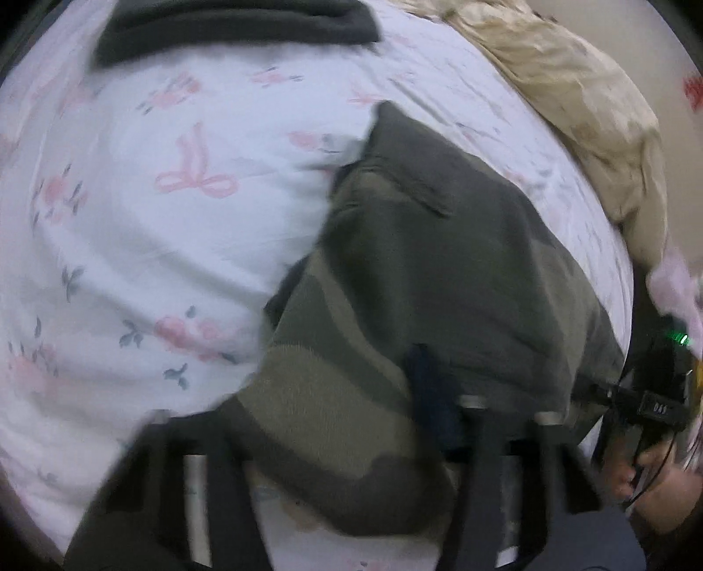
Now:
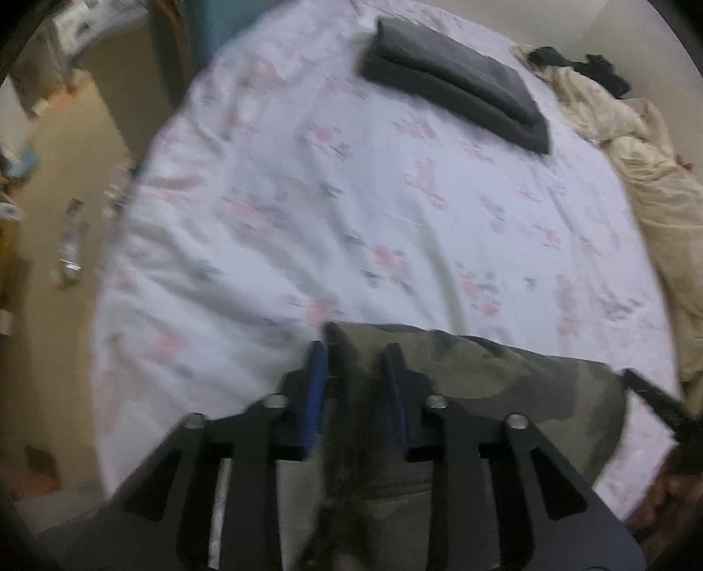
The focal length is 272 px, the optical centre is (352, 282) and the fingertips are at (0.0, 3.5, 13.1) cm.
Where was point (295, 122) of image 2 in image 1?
[27, 196]
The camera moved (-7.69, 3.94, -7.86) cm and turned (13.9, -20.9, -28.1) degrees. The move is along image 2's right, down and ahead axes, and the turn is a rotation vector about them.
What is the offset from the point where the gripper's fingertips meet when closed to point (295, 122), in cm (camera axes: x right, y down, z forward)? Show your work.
In image 1: (27, 196)
Lens distortion: too large to triangulate
Depth ≈ 23.6 cm
Right of the camera ≈ -5.8 cm
Down from the camera ≈ -16.2 cm
From the fingertips = (right, down, depth) − fingertips = (-5.8, -16.2, 23.6) − (0.0, 3.5, 13.1) = (-5.8, -19.7, 10.5) cm
Between the fingers? no
